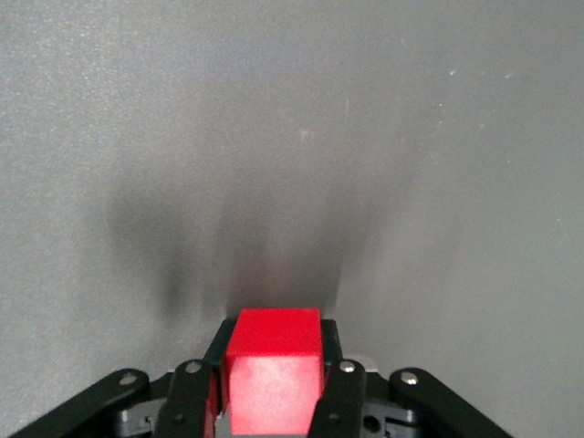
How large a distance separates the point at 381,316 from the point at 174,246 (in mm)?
110

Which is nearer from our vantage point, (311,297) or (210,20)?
(210,20)

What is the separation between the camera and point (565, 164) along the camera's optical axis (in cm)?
21.2

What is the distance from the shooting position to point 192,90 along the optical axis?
14.1cm

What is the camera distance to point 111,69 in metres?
0.131

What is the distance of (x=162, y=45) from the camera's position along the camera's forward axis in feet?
0.445

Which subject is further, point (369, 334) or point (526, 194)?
point (526, 194)

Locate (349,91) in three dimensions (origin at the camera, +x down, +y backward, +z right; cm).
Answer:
(-5.9, -16.2, 2.6)

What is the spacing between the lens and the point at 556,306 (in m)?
0.227

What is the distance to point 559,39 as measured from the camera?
0.648ft

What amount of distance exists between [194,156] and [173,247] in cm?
3.9

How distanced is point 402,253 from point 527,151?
98 millimetres

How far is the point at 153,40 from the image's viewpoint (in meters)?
0.135

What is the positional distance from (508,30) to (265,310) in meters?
0.191

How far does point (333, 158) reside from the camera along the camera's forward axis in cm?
16.4

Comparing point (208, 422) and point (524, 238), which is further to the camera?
point (524, 238)

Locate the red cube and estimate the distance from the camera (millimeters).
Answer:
[275,378], 121 millimeters

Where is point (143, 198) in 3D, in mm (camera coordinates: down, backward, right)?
(-9, -141, -60)
